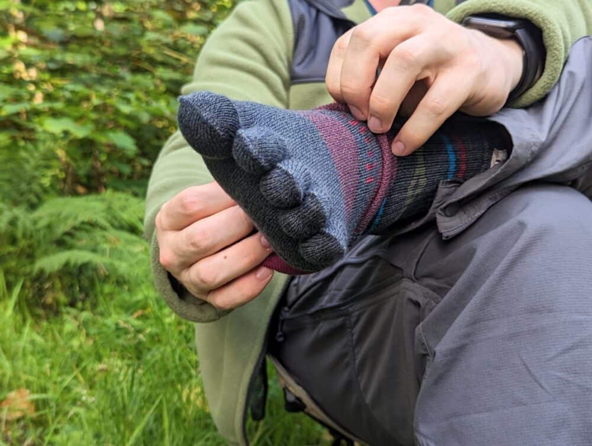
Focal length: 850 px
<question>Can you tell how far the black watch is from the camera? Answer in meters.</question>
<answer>About 0.454 metres.</answer>
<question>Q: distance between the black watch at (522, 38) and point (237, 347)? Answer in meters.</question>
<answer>About 0.255 metres.</answer>
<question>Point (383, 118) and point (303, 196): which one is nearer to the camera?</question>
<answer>Point (303, 196).</answer>
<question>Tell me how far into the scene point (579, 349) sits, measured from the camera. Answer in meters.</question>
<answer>About 0.355 metres.</answer>
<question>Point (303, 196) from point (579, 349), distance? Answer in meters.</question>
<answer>About 0.131 metres.</answer>
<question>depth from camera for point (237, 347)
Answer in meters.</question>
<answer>About 0.546 metres.</answer>
